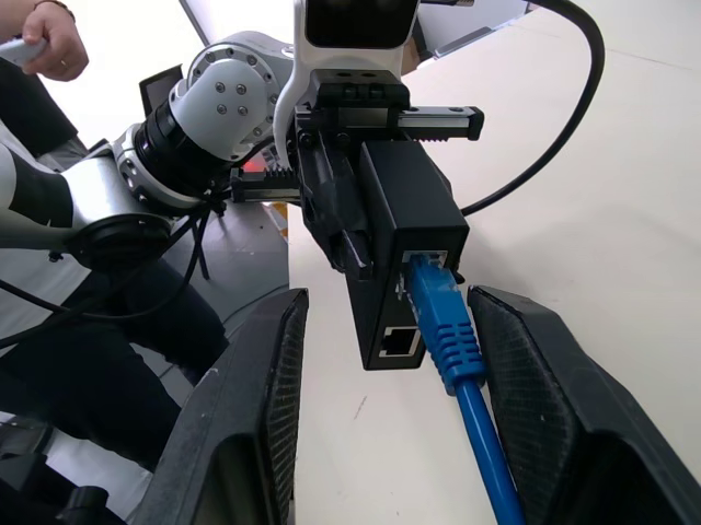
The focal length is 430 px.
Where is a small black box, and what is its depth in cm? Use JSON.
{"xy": [414, 216], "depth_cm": 10.6}
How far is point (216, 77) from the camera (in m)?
0.23
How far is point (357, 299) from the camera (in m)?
0.13
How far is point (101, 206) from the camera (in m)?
0.27
